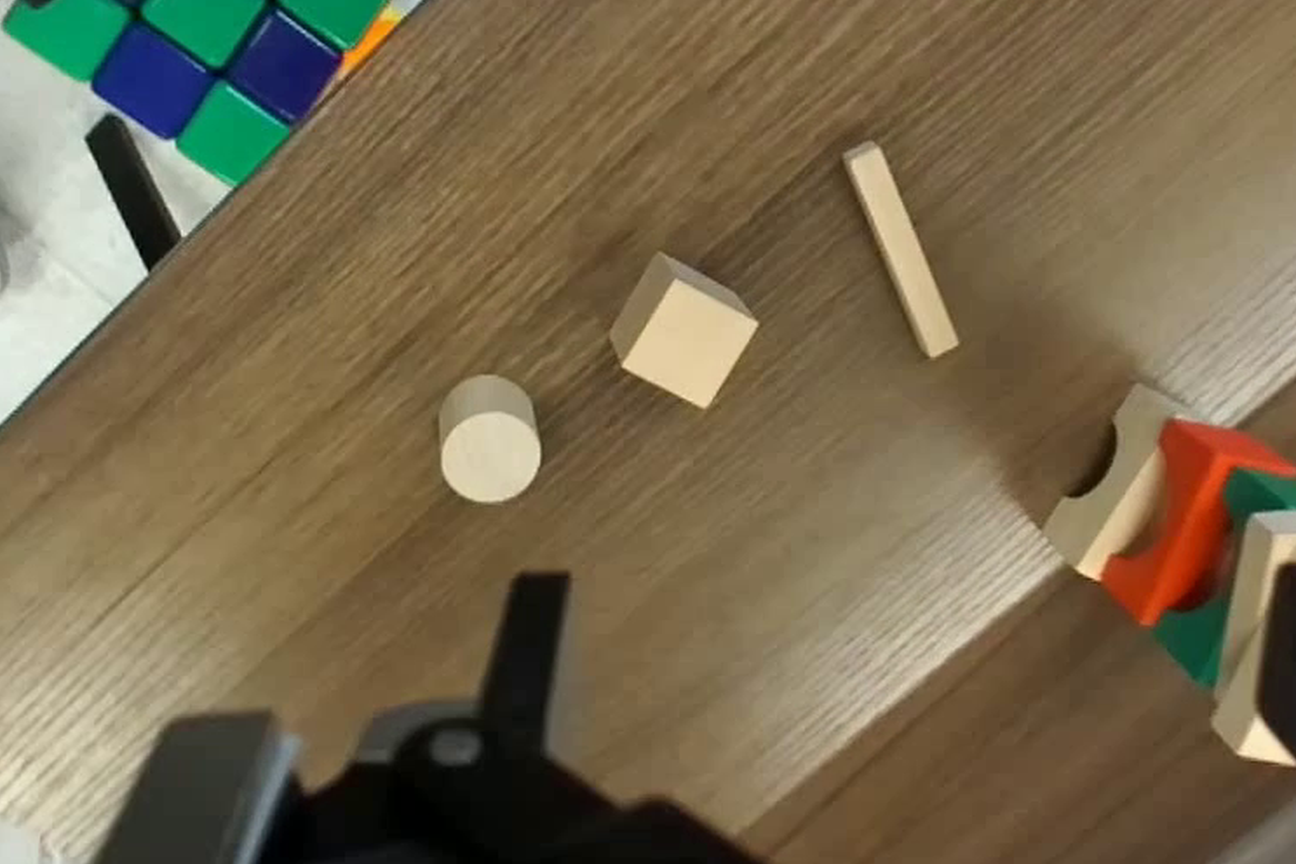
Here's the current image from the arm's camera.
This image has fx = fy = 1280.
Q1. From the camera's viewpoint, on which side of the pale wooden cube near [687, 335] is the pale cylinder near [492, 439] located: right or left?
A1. Left

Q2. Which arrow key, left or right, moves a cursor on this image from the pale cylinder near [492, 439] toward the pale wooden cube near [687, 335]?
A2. Right

